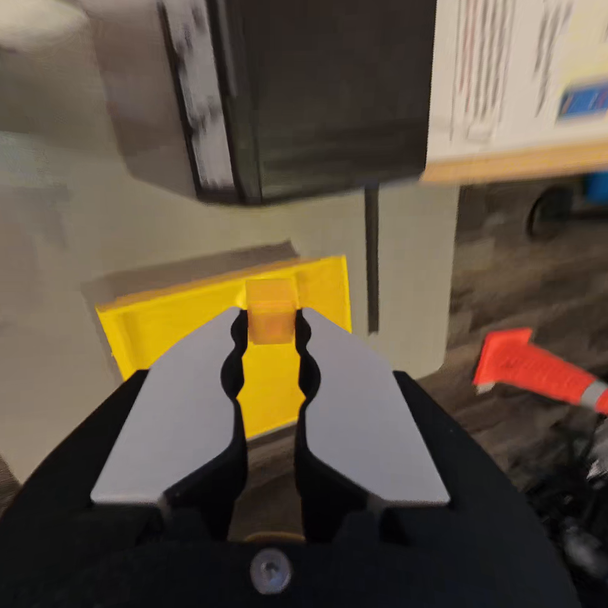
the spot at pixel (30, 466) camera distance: 41.1 cm
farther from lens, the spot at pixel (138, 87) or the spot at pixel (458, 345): the spot at pixel (458, 345)
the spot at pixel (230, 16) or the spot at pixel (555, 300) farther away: the spot at pixel (555, 300)
